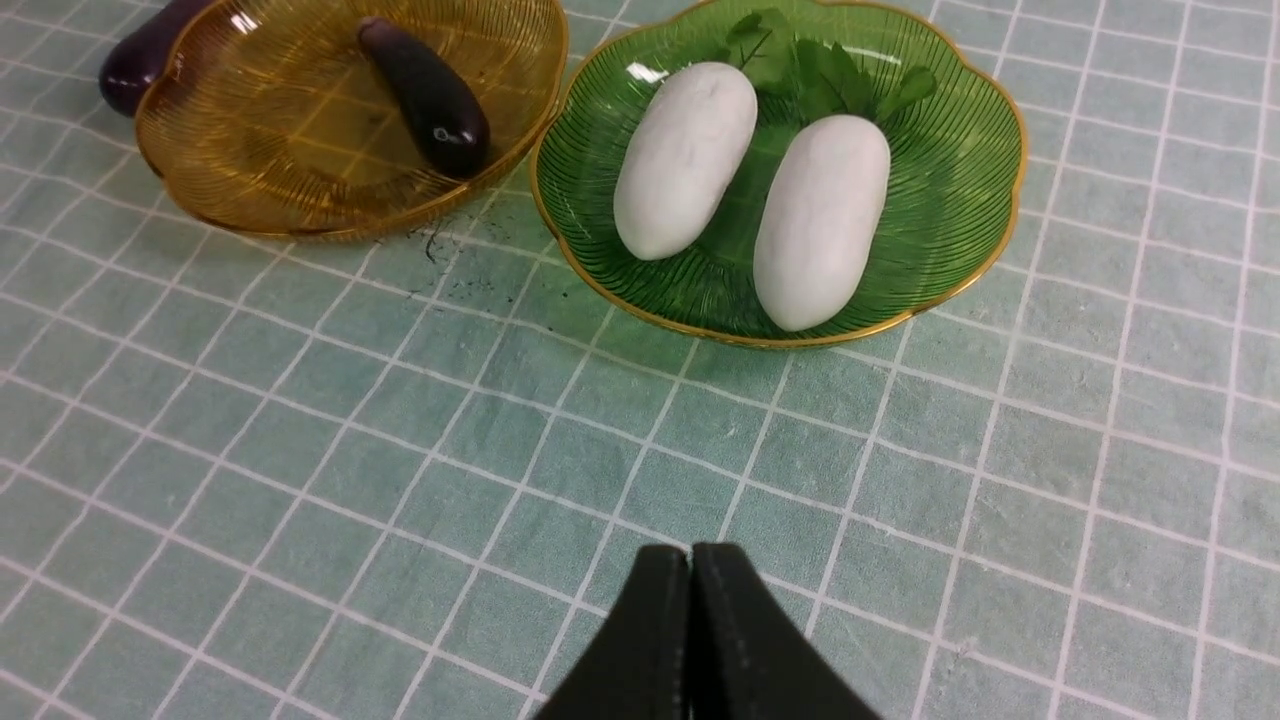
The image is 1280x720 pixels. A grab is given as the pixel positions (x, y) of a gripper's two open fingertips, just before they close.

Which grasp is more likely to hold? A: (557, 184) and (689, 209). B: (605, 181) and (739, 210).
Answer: B

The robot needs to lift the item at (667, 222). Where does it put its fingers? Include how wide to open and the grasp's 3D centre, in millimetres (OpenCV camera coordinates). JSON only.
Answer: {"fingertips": [[608, 158], [755, 196]], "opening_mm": 85, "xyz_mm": [11, -106, 482]}

